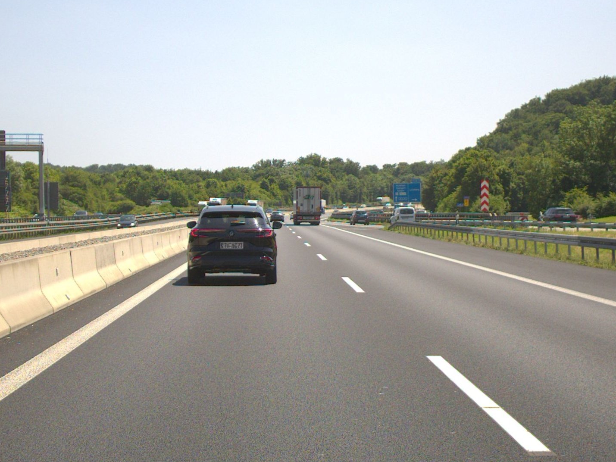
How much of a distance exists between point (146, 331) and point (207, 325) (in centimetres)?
116

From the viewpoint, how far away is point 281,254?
28.0 meters

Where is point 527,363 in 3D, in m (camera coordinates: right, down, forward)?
(2.15, 1.29, 14.54)

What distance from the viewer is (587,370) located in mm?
13631

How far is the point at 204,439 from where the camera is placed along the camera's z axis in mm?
9650

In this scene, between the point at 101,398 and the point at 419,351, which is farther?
the point at 419,351

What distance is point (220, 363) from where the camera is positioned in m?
14.3

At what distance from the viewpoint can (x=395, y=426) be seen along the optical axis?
10.2 meters

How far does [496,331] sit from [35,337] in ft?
18.4

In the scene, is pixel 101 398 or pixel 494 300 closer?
pixel 101 398

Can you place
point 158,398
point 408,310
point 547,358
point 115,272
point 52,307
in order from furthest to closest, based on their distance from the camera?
point 115,272 → point 408,310 → point 52,307 → point 547,358 → point 158,398

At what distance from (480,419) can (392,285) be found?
1768 centimetres

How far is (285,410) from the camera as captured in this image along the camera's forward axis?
441 inches

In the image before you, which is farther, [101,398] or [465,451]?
[101,398]

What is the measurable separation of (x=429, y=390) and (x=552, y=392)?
101cm

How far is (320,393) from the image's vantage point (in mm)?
12151

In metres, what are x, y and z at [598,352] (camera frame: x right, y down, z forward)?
(3.05, 1.27, 15.52)

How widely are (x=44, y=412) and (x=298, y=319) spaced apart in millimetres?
9132

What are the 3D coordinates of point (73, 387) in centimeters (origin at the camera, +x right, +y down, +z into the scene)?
(-195, 129, 1225)

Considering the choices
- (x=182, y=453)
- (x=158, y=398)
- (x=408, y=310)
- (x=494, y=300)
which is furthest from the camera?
(x=494, y=300)

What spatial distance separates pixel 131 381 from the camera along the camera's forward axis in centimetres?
1290

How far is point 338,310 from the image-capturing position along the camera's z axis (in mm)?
21750

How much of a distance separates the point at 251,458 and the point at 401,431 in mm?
1451
